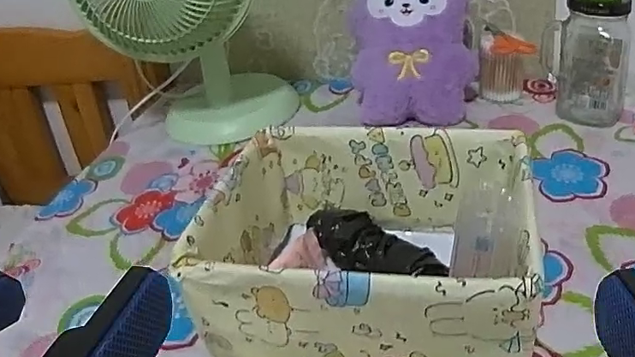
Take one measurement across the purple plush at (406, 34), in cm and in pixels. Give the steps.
Physical span ≈ 12.5 cm
Edge pixels: (354, 36), (463, 32)
Span in pixels = sqrt((463 - 354)^2 + (36 - 32)^2) = 109 px
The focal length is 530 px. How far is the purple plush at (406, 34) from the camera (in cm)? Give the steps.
Depth = focal length * physical span / span in pixels = 530 * 12.5 / 109 = 60.8 cm
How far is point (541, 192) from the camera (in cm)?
45.8
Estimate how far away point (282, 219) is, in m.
0.40
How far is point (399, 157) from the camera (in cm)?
37.9
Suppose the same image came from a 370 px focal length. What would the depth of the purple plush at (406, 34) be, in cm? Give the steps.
Depth = focal length * physical span / span in pixels = 370 * 12.5 / 109 = 42.4 cm
